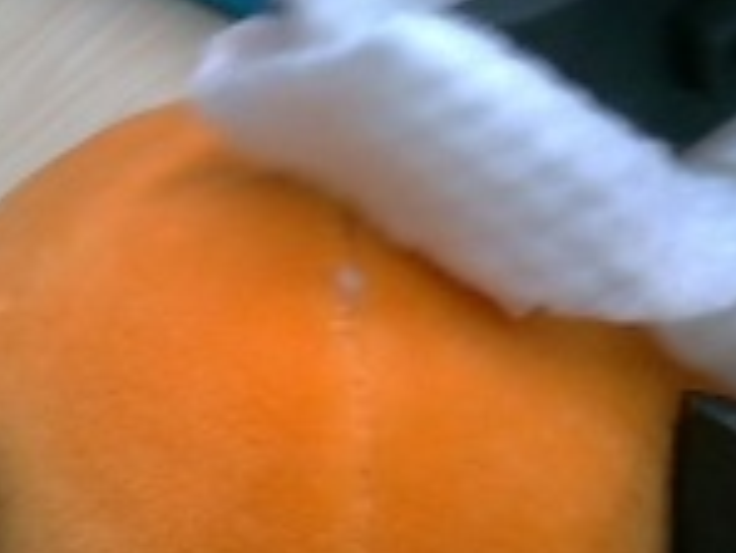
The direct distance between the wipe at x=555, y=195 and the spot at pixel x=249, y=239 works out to 1.0 inches.
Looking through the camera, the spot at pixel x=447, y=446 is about 3.2 inches away.
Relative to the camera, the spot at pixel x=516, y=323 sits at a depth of 3.9 inches.
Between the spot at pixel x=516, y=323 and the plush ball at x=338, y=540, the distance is 1.2 inches.
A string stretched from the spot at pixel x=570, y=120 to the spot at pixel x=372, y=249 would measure 0.8 inches.
